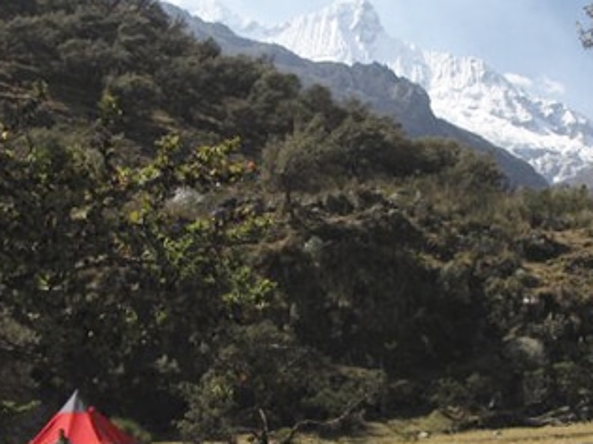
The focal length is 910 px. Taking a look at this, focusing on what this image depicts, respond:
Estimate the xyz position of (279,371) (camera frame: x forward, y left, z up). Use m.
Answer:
(53.56, 0.95, -8.80)

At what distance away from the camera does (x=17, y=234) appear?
7.97 metres

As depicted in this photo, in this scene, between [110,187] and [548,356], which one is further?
[548,356]

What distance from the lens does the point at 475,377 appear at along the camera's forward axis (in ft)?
231

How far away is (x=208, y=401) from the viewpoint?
4839 cm

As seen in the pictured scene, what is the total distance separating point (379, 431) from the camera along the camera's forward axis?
6195 centimetres

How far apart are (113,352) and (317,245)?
71275 mm

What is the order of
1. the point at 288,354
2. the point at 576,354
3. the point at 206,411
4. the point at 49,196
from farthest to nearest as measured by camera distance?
1. the point at 576,354
2. the point at 288,354
3. the point at 206,411
4. the point at 49,196

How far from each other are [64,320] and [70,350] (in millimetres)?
590

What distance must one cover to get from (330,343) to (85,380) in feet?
71.7

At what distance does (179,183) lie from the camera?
360 inches

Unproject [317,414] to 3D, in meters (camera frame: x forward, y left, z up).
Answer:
(64.75, -1.52, -13.78)

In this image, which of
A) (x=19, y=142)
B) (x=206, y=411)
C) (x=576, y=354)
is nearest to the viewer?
(x=19, y=142)

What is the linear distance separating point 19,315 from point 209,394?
4064 cm

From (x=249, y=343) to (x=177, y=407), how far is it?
15.8m

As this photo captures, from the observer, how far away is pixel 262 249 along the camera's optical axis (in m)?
79.1

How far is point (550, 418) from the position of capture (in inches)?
2542

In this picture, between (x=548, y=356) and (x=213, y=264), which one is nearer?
(x=213, y=264)

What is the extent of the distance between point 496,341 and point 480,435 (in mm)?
21570

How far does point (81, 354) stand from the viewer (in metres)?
9.16

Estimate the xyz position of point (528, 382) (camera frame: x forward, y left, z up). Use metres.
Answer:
(69.97, -18.25, -12.72)

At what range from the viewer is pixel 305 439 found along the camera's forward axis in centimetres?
5818
